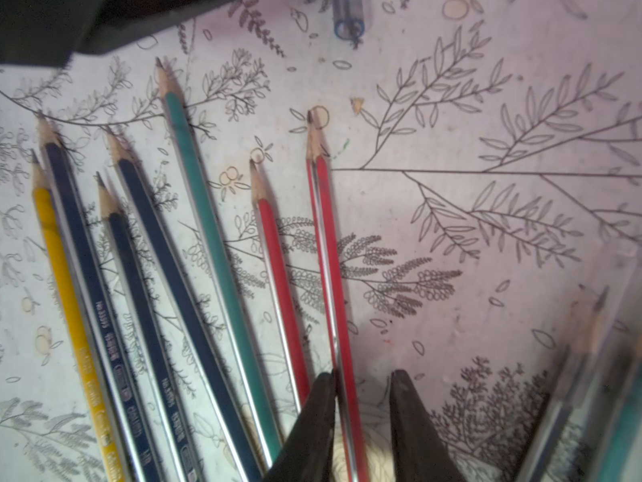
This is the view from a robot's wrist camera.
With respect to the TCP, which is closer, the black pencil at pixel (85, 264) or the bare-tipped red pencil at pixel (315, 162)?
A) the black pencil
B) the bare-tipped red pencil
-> B) the bare-tipped red pencil
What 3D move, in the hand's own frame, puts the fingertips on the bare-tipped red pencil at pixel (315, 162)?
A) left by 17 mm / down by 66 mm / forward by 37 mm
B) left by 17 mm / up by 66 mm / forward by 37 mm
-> B) left by 17 mm / up by 66 mm / forward by 37 mm
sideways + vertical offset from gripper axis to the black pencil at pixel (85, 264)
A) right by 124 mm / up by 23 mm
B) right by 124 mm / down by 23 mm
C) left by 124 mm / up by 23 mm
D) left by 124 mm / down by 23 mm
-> C) left by 124 mm / up by 23 mm
